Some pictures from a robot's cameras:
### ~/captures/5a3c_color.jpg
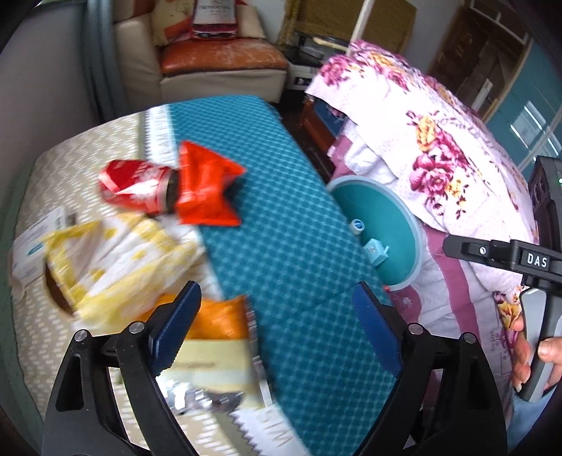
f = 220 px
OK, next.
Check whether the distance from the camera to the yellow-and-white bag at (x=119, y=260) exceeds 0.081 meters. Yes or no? yes
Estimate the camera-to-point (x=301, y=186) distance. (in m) 0.290 meters
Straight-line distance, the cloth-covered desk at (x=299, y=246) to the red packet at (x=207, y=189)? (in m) 0.119 meters
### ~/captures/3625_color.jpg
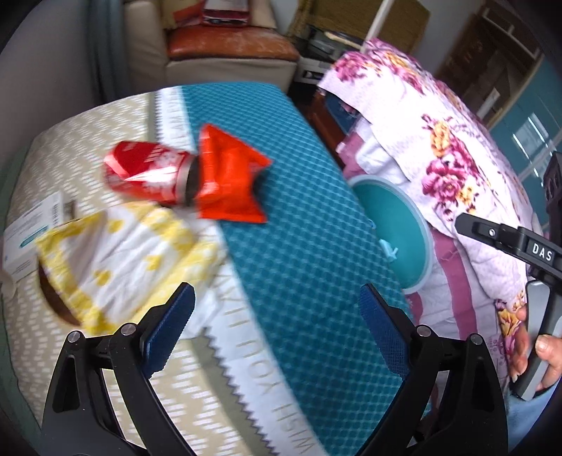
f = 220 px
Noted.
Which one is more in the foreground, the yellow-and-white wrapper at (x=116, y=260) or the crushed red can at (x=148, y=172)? the yellow-and-white wrapper
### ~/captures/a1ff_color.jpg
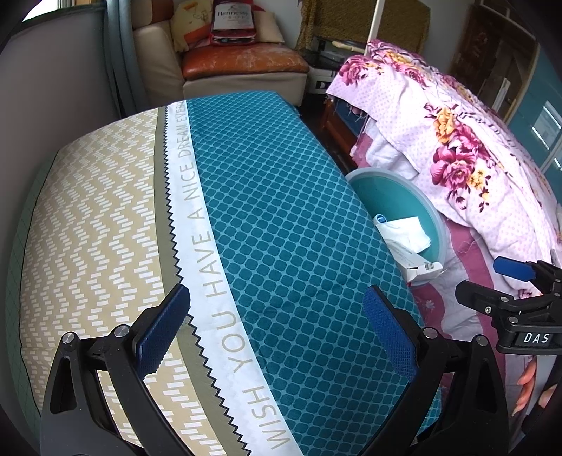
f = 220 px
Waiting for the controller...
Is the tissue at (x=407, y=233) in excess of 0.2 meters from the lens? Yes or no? yes
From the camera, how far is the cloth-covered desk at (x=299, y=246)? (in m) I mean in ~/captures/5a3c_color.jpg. 0.246 meters
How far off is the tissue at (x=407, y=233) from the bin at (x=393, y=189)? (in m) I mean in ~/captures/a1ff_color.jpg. 0.095 meters
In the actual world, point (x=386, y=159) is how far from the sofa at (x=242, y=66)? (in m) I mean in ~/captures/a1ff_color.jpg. 0.802 meters
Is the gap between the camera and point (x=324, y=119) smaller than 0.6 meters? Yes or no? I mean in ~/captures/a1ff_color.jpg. no
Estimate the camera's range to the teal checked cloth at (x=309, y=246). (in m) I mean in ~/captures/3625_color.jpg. 0.226 meters
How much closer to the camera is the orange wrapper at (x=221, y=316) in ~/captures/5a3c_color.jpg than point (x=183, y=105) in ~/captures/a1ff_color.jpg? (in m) 0.187 meters
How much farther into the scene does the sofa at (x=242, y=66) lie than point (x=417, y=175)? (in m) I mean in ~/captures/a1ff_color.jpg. 0.361 meters
